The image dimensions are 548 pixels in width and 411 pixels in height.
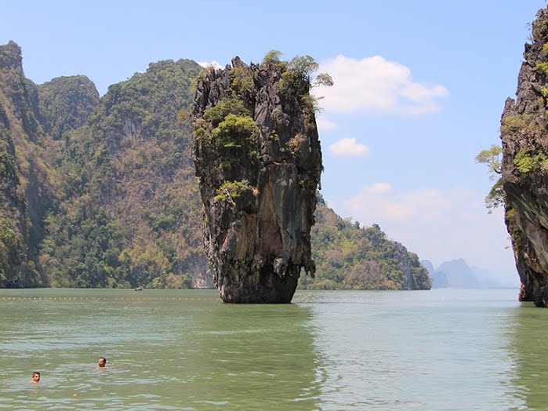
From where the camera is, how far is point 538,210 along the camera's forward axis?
153ft

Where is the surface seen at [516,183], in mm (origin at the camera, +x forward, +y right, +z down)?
(46417, 12576, -1173)

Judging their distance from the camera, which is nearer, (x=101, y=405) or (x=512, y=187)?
(x=101, y=405)

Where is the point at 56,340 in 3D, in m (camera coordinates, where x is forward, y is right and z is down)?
(29.90, -7.48, 4.62)

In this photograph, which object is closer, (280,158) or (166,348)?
(166,348)

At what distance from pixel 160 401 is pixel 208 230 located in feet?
145

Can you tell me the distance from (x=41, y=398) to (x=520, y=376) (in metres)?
10.4

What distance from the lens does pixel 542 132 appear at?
149 feet

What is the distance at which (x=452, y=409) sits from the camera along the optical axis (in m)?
15.4

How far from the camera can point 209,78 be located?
5821 cm

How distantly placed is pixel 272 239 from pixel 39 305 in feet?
59.6

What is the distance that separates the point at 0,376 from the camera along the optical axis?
1937cm

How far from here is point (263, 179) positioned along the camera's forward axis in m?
55.5

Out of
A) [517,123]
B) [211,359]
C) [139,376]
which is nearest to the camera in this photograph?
[139,376]

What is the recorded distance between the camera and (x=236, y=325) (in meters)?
36.9

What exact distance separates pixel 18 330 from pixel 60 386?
17.6 m

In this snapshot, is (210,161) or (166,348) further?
(210,161)

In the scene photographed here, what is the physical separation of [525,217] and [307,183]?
1455 cm

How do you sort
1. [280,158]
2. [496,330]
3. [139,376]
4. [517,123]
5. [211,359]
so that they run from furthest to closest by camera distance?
[280,158]
[517,123]
[496,330]
[211,359]
[139,376]

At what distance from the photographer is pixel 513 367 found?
21.6m

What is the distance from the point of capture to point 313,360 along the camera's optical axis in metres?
23.2

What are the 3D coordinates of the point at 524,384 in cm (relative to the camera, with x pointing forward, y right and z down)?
(1848, 515, 368)

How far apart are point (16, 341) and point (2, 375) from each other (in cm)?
965
